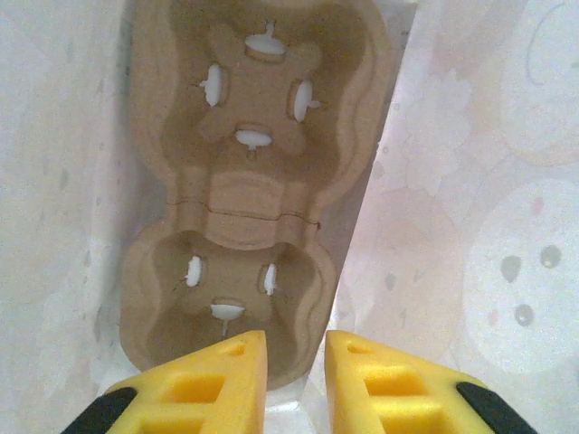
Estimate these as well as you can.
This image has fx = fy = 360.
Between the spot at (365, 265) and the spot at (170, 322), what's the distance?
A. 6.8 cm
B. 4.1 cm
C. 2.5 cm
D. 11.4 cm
D
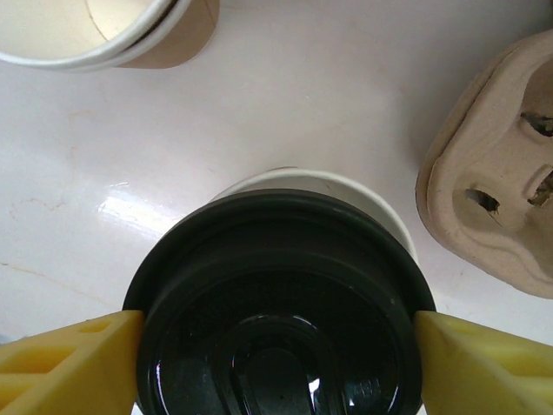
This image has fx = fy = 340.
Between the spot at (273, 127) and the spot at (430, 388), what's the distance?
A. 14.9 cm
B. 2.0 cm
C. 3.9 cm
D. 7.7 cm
A
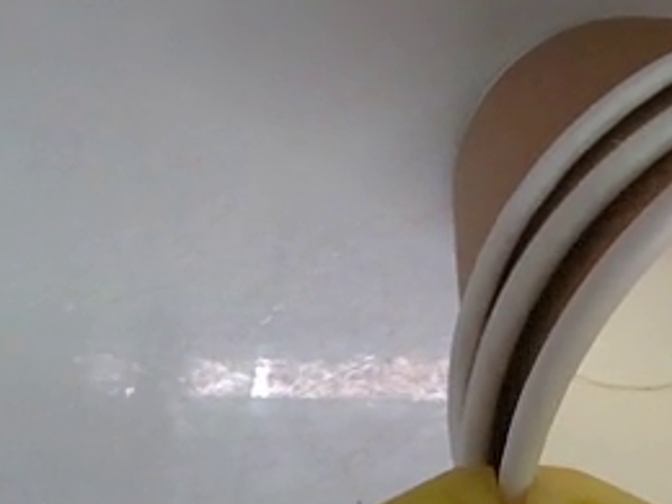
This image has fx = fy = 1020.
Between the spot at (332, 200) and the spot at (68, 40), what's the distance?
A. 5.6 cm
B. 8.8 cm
A
